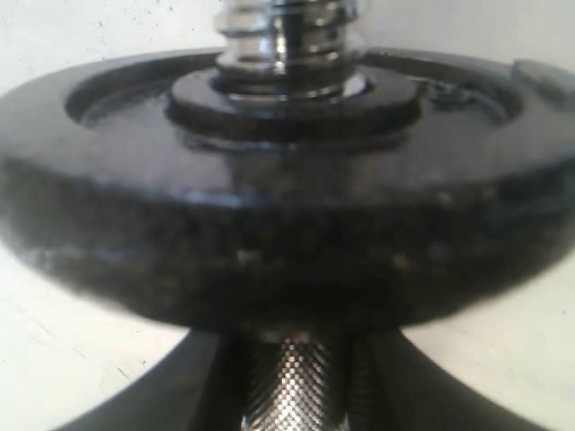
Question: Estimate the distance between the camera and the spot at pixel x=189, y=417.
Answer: 61 millimeters

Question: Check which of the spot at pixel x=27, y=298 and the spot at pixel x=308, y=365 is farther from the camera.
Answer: The spot at pixel x=27, y=298

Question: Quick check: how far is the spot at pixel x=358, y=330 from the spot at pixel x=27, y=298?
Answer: 174 millimeters

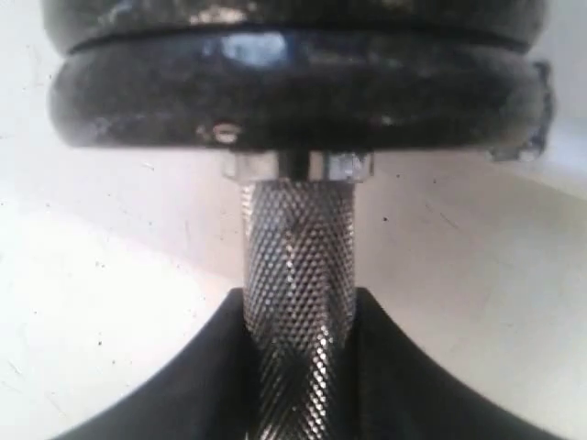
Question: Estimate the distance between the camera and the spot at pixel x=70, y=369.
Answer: 168 millimeters

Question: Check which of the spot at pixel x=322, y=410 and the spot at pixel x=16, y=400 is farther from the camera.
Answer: The spot at pixel x=16, y=400

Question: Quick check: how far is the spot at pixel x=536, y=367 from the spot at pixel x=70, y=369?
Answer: 163 millimeters

